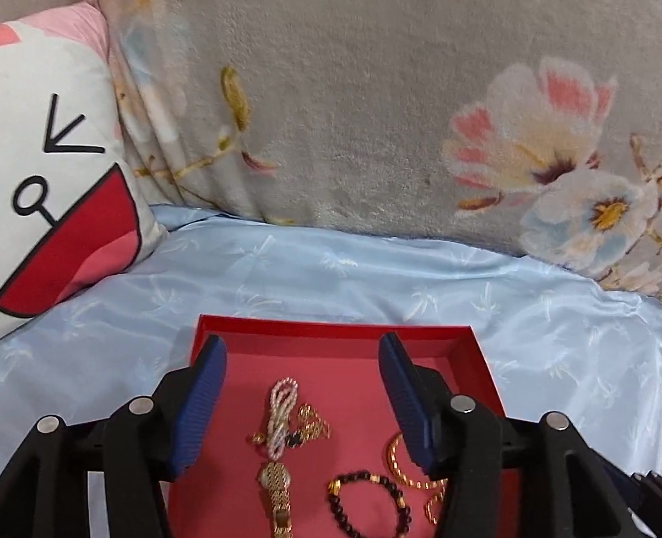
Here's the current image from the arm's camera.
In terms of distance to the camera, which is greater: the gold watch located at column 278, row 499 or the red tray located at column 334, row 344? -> the red tray
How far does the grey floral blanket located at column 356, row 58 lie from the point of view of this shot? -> 10.2 inches
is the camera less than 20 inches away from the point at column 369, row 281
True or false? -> true
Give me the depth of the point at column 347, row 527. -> 7.4 inches
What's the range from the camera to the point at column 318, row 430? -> 9.7 inches
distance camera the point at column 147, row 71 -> 11.4 inches
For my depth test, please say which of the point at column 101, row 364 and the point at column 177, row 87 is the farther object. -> the point at column 177, row 87
